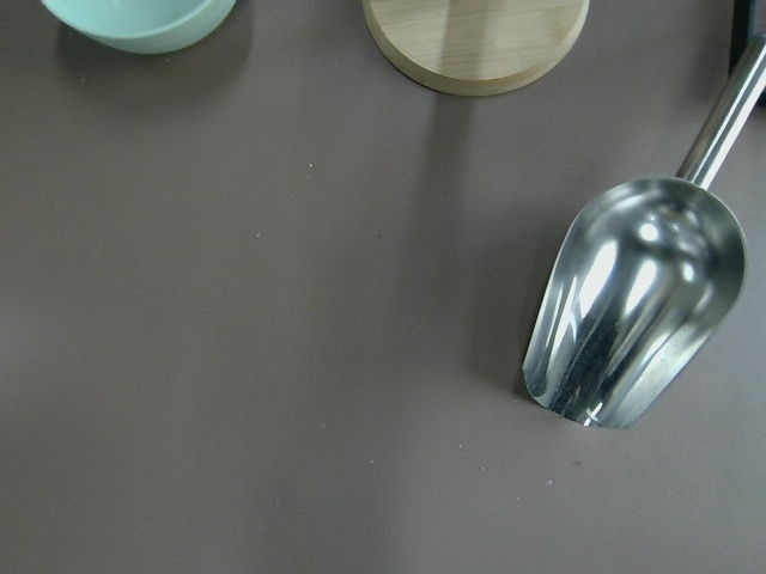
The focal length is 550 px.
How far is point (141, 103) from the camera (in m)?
0.372
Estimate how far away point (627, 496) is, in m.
0.330
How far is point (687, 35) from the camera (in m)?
0.364
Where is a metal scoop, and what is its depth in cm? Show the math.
Position in the image: (648, 275)
Opposite edges: (615, 188), (737, 293)
Size in pixels = √((737 − 615)² + (293 − 188)²) = 161 px
Real size ≈ 8.7 cm
Depth = focal length × real size / size in pixels = 550 × 8.7 / 161 = 29.7 cm
